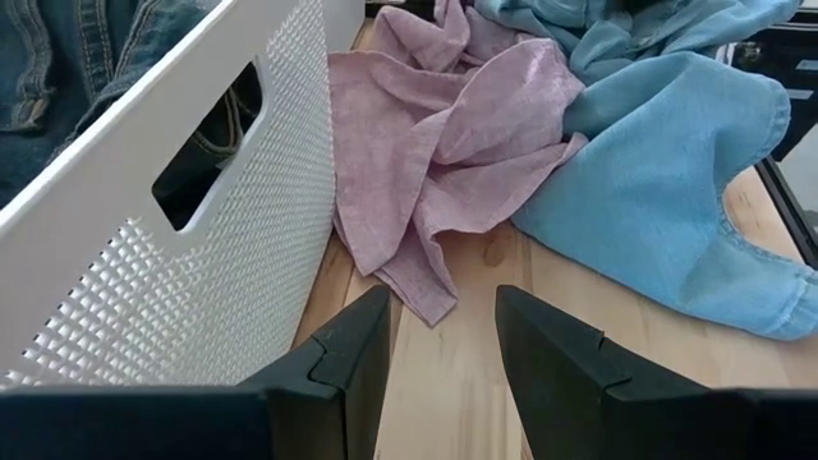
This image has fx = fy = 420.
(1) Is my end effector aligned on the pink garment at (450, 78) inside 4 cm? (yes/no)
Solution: no
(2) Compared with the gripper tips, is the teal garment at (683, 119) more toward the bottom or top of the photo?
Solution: The teal garment at (683, 119) is nearer the top of the photo than the gripper tips.
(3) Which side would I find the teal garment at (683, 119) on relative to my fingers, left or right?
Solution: I'm going with right.
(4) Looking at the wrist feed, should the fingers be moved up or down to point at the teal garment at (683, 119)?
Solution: It has to go up to point at the teal garment at (683, 119).
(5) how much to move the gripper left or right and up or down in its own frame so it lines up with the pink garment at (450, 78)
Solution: Aligning the claw with the pink garment at (450, 78) in gripper coordinates takes 2.2 cm right and 6.0 cm up.
